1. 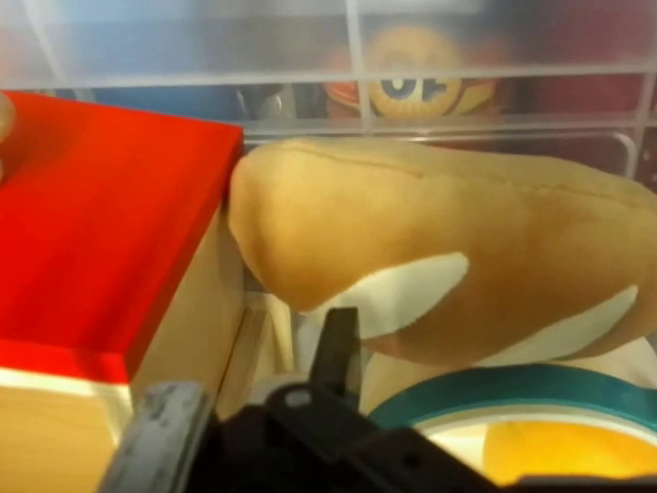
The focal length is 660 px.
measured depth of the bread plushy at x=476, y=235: 0.160 m.
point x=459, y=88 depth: 0.194 m.
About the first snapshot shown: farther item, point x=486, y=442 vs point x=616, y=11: Point x=486, y=442.
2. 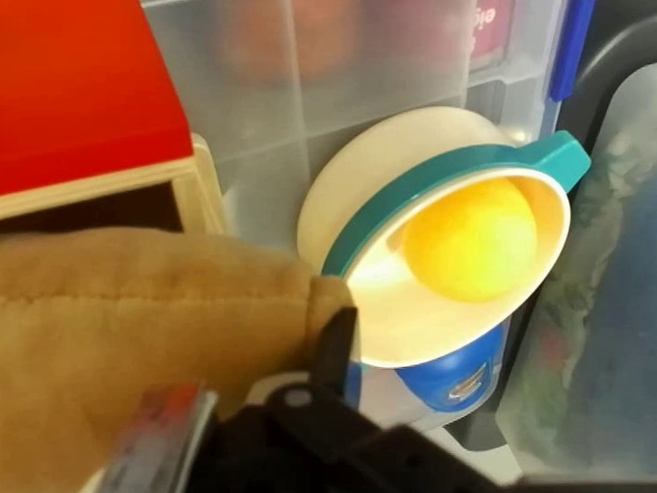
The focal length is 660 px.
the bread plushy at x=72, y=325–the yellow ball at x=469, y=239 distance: 0.211 m.
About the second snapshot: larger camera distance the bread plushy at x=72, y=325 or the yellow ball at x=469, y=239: The yellow ball.
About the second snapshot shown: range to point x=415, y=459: 0.090 m.
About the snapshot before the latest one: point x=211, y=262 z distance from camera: 0.182 m.
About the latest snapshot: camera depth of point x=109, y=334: 0.138 m.
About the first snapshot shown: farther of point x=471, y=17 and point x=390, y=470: Point x=471, y=17.
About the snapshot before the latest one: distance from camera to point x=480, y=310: 0.166 m.
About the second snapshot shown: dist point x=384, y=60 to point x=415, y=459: 0.225 m.
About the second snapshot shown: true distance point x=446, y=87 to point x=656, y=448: 0.325 m.
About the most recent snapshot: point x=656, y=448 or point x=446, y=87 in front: Point x=446, y=87.
